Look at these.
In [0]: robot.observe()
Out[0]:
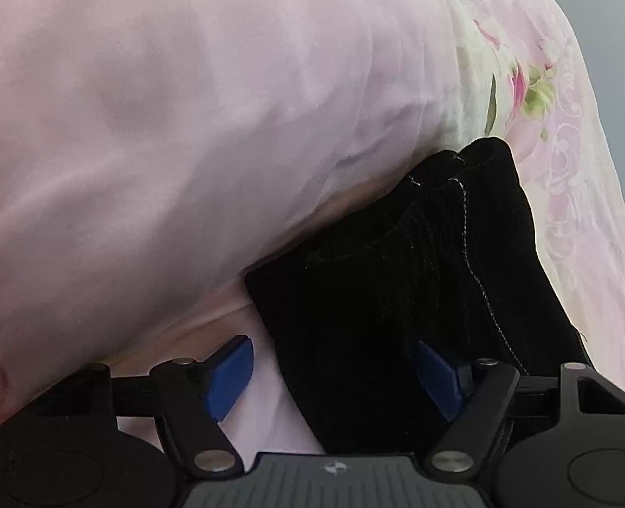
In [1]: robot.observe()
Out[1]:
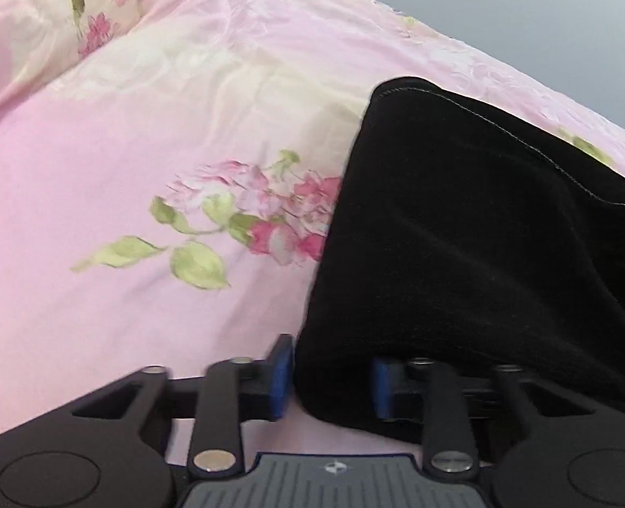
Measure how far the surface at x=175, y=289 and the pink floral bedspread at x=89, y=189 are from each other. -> Approx. 3.4 inches
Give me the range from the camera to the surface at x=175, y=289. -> Approx. 6.8 inches
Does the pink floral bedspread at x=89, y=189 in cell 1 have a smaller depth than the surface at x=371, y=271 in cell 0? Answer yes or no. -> No
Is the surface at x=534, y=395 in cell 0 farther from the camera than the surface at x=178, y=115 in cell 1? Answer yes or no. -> No
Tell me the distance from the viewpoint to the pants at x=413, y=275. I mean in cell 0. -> Approx. 6.5 inches
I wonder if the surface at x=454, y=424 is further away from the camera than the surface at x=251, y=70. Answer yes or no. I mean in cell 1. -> No
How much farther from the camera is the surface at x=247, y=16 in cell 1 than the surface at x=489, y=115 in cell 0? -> 6.7 inches
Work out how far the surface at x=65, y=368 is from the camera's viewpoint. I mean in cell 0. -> Approx. 3.3 inches
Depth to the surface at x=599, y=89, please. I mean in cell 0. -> Approx. 43.0 inches
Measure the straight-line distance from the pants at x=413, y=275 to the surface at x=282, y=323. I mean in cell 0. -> Approx. 2.3 inches
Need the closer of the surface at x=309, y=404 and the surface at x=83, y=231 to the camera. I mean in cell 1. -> The surface at x=309, y=404
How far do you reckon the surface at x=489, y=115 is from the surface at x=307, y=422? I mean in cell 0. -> Approx. 8.7 inches
